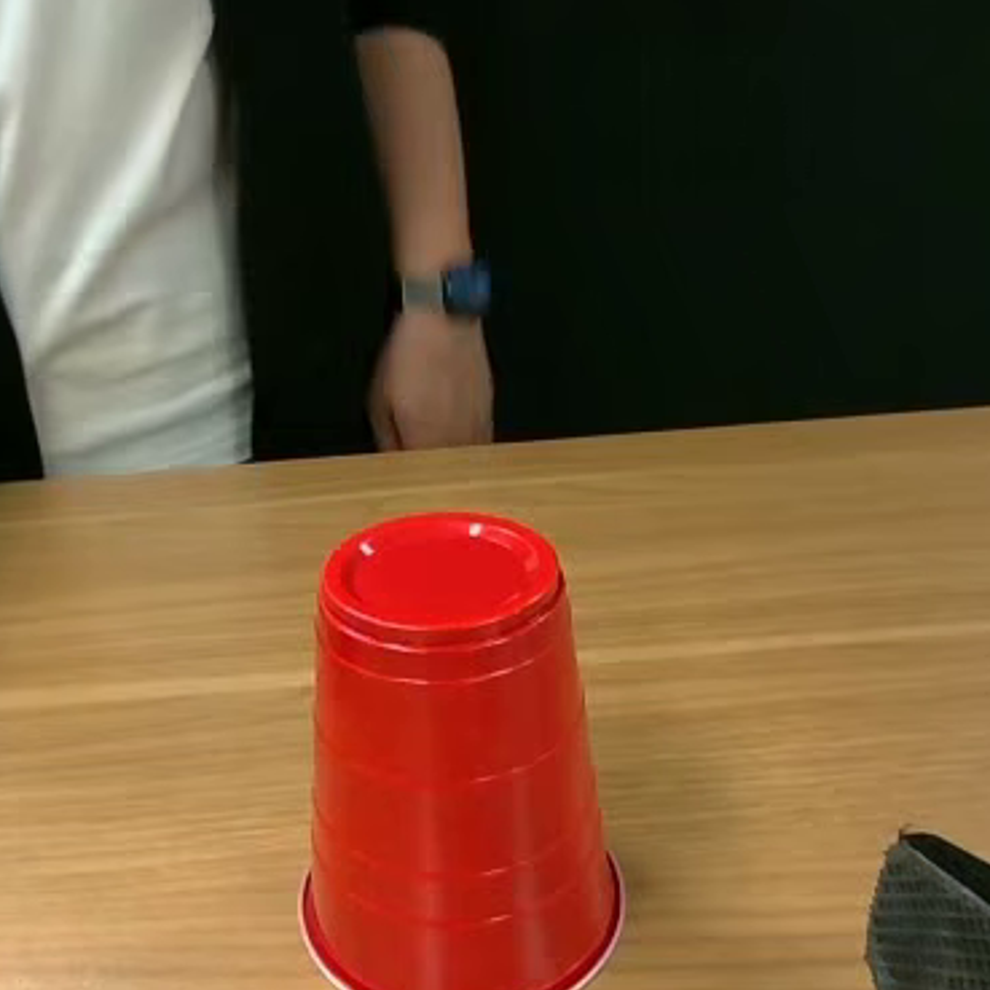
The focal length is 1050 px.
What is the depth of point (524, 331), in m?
0.83
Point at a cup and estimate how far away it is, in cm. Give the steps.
Position in the image: (465, 884)
Edge pixels: (315, 770), (591, 770)
Size in pixels = 591 - 315 = 276 px
Physical size: about 7.2 cm
Depth = focal length * physical size / size in pixels = 1050 * 7.2 / 276 = 27.4 cm
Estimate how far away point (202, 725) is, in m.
0.40
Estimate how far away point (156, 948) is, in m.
0.31
